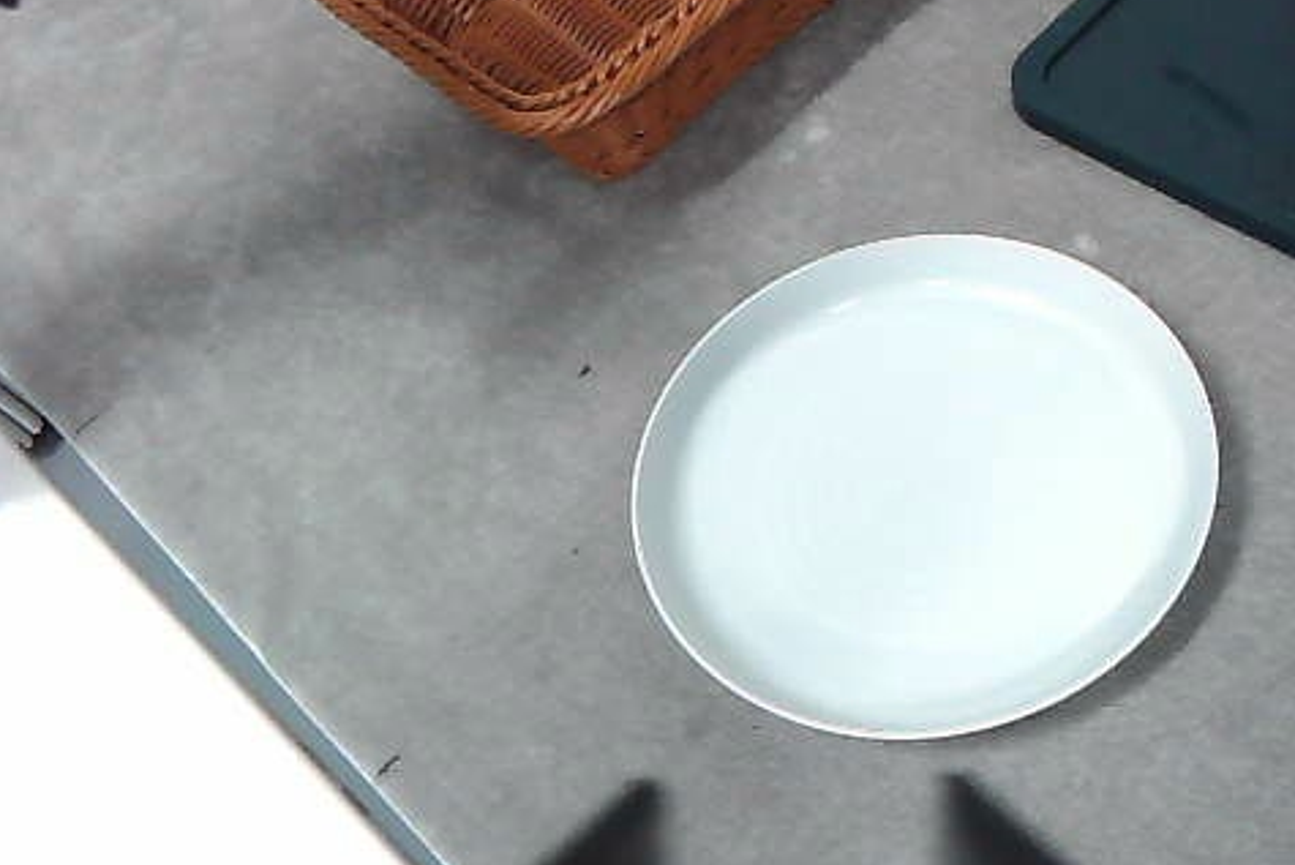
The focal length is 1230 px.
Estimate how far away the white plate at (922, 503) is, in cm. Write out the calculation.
Physical span ≈ 18.3 cm
Edges: (633, 487), (1214, 487)
Apparent span = 1214 − 633 = 581 px
Distance from the camera = focal length × physical span / apparent span = 1230 × 18.3 / 581 = 38.7 cm
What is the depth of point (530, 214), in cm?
50.5
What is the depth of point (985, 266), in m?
0.426
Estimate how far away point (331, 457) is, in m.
0.465
